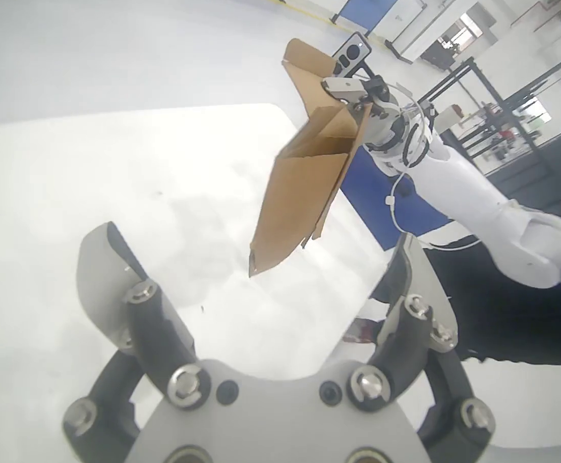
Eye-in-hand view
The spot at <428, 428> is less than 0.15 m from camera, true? yes
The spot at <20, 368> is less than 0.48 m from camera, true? yes
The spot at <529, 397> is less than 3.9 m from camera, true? yes
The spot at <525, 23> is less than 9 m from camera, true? yes
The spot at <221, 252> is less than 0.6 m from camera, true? yes
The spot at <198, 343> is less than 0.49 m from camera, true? yes
